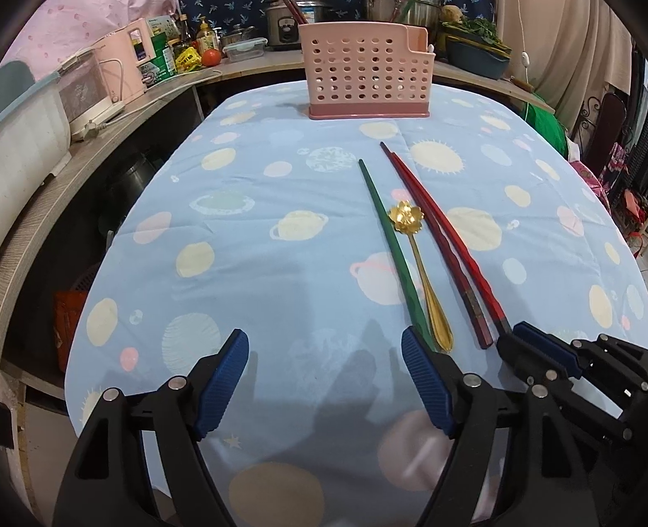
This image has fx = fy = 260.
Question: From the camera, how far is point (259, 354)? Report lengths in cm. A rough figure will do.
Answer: 14 cm

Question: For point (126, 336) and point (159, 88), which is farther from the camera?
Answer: point (159, 88)

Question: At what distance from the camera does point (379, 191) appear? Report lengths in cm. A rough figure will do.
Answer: 22 cm

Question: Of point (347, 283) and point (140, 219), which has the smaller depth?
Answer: point (347, 283)

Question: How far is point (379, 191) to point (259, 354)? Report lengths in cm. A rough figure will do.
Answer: 17 cm

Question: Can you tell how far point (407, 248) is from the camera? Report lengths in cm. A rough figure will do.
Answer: 18 cm

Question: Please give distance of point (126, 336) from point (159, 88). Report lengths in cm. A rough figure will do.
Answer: 64 cm

